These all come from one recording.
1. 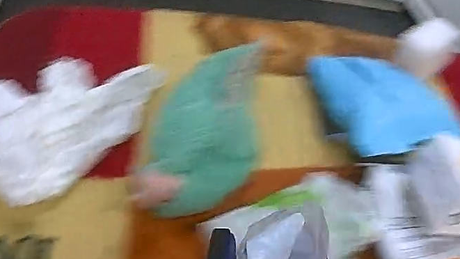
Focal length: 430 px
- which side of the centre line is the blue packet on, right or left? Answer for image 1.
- right
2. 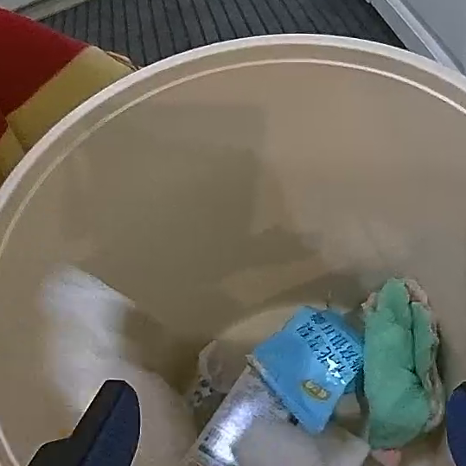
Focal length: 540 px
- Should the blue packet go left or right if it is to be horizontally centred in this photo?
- left
